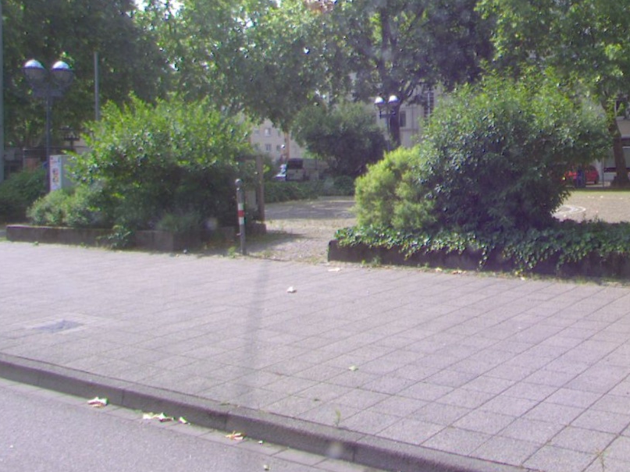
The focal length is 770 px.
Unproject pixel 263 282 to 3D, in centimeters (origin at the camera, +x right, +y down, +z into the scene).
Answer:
(-57, 52, 939)

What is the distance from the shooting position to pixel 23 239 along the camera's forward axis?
1582 centimetres

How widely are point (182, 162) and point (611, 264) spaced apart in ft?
24.8

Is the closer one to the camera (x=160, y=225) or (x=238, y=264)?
(x=238, y=264)

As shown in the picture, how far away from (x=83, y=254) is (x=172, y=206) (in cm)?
165

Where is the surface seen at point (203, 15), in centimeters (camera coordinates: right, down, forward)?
(-730, -1404, 5194)

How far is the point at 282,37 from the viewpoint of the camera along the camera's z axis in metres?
46.6

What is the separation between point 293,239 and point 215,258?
215cm

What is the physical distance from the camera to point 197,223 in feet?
43.2

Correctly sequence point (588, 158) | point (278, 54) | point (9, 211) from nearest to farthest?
point (588, 158) < point (9, 211) < point (278, 54)

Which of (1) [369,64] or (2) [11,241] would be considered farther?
(1) [369,64]

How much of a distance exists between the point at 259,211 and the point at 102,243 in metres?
2.71

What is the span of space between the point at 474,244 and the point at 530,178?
3.45 ft

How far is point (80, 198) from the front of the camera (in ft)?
48.4

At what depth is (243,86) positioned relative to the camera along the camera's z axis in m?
57.6

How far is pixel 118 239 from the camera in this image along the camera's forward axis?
13829 mm

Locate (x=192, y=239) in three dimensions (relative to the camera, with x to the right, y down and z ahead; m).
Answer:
(-1.98, 0.03, 13.30)

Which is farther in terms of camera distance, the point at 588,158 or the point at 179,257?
the point at 179,257

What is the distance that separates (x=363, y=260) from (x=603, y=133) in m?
3.59

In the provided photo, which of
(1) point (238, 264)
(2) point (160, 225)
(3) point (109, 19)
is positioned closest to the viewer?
(1) point (238, 264)

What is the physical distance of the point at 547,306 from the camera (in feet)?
23.5

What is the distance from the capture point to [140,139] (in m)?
13.6

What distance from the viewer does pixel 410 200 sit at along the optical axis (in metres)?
10.3
